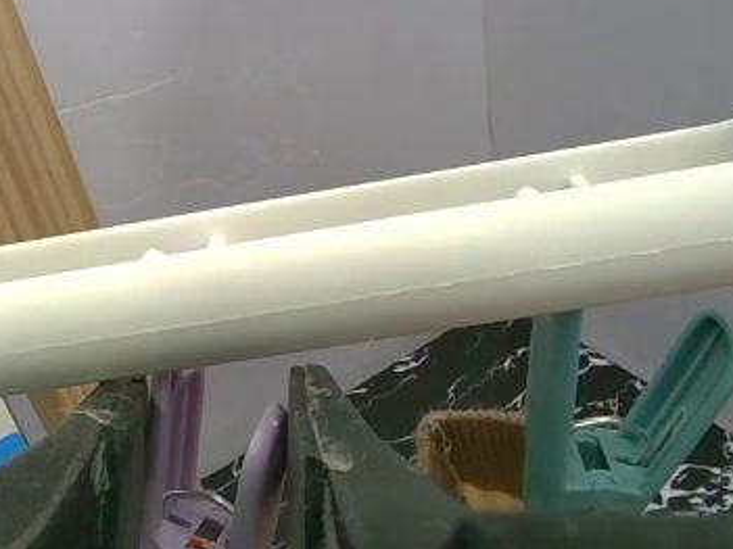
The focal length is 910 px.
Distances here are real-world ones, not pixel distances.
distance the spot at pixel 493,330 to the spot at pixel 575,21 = 0.30 m
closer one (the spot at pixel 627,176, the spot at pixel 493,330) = the spot at pixel 627,176
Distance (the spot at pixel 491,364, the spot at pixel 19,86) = 0.60 m
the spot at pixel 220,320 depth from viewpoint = 0.12 m
